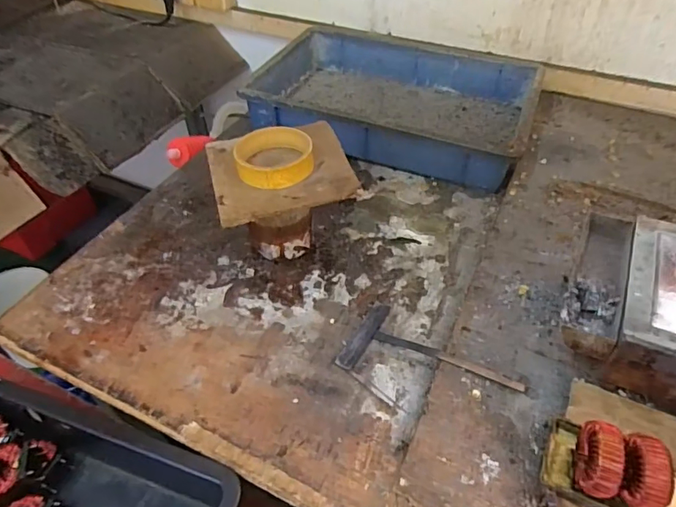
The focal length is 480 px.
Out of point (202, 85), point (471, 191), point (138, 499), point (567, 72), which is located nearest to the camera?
point (138, 499)

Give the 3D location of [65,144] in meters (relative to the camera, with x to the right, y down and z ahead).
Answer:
(-0.457, -0.182, 0.804)

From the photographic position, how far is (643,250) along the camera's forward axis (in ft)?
1.50

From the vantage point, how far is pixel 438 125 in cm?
79.5

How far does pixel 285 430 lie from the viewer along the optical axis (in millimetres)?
442

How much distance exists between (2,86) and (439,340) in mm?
887

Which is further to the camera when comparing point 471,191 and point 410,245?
point 471,191

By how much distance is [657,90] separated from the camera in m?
0.79

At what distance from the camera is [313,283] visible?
570 mm

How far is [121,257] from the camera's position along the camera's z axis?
1.941ft

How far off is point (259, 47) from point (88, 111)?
0.40 m

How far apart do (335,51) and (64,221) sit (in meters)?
1.08

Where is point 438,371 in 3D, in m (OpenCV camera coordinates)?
(0.098, 0.115, 0.467)

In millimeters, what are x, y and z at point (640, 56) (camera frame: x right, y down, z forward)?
(499, -325, 789)

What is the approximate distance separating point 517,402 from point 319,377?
0.19 metres

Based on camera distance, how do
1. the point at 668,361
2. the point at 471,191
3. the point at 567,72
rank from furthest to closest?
the point at 567,72 > the point at 471,191 > the point at 668,361

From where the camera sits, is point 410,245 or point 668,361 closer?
point 668,361

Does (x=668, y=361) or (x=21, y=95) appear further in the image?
(x=21, y=95)

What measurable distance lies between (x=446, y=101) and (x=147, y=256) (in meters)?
0.57

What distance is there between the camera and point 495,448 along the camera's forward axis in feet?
1.35

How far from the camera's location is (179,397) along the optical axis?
467mm

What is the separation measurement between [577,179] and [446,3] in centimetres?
41.9

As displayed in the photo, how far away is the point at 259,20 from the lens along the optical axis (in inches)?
39.46
